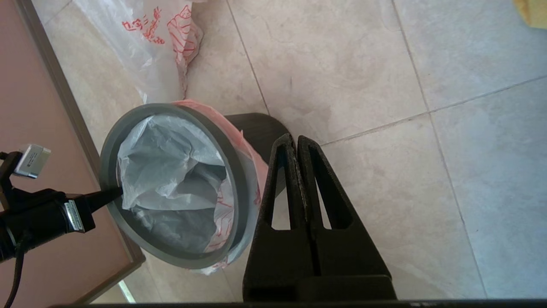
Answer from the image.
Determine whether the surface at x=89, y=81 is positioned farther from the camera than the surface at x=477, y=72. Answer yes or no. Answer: Yes
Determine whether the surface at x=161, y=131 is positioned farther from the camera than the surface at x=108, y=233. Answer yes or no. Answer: No
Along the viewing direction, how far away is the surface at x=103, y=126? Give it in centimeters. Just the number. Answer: 85.7
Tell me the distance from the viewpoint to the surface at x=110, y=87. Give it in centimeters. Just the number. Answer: 80.8
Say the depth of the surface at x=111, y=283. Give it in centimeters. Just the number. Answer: 80.5
